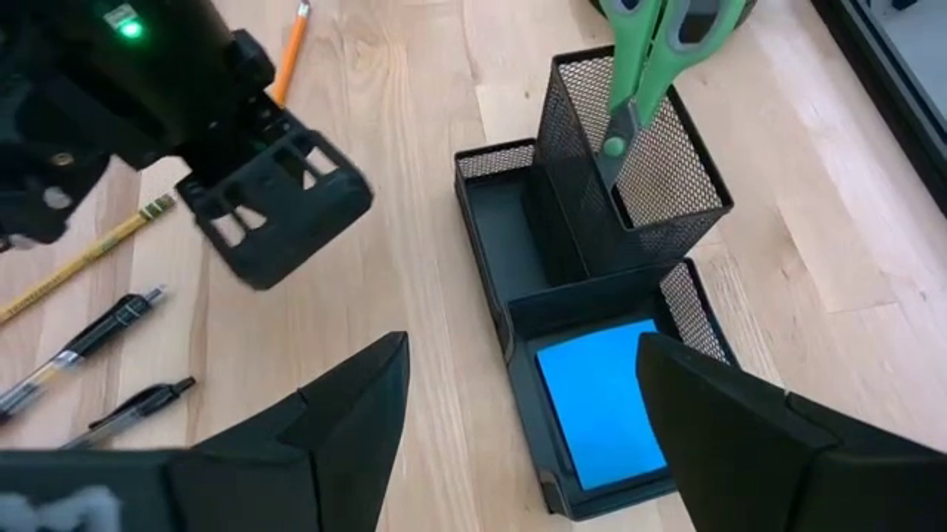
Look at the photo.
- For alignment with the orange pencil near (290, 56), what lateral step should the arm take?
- 5.9 in to the left
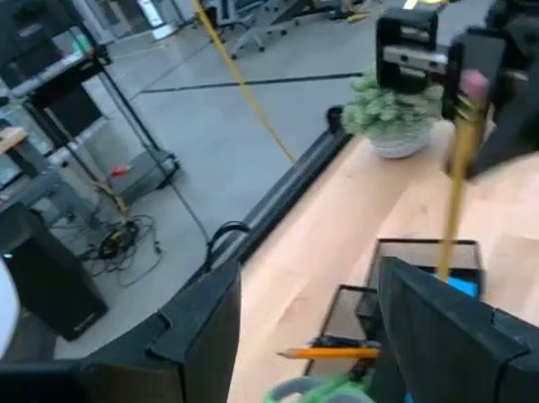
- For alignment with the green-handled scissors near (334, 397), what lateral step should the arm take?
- 1.3 in to the right
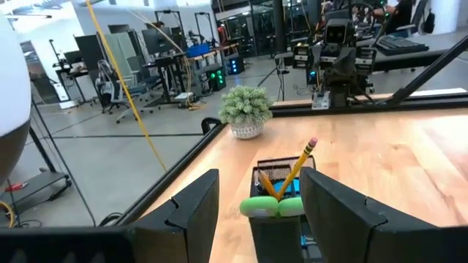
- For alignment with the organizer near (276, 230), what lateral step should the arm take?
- 1.1 in to the right
